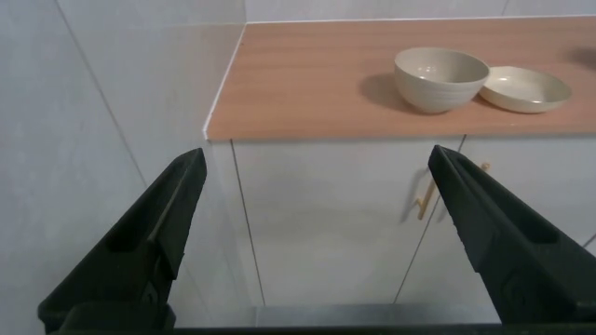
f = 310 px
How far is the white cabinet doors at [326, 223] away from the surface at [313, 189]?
12.1 cm
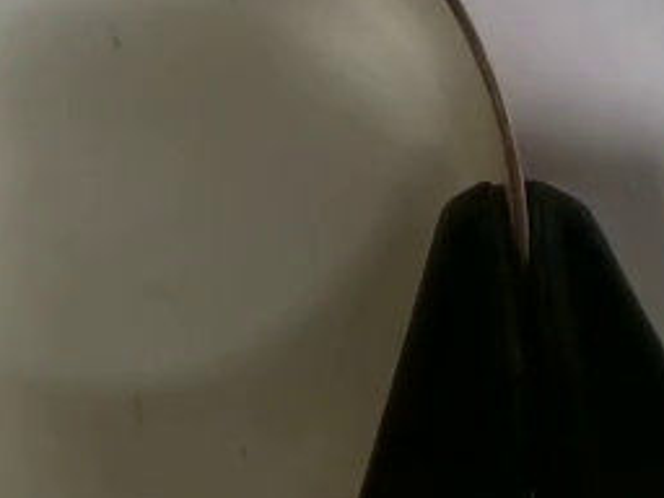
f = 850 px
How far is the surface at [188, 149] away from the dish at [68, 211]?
2.7 cm
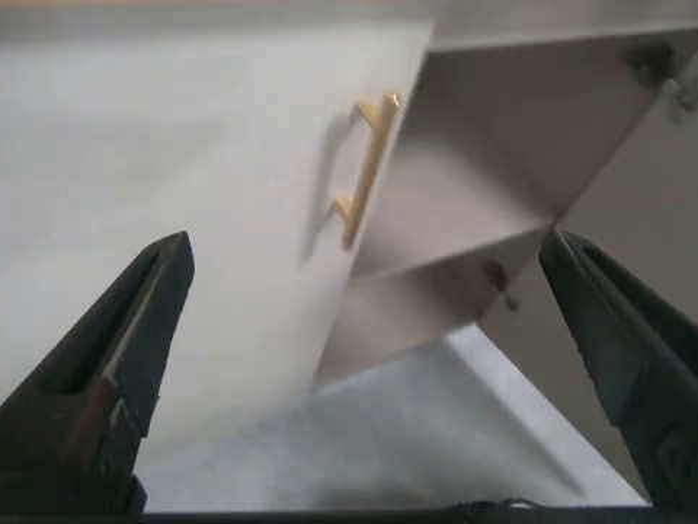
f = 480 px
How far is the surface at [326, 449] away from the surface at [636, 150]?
69.2 cm
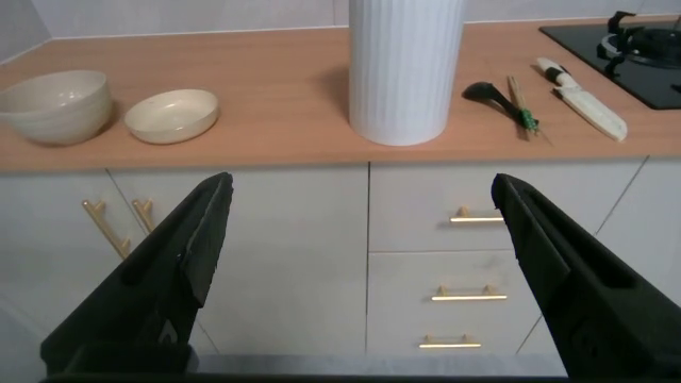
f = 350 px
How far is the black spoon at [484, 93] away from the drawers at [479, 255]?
28.4 cm
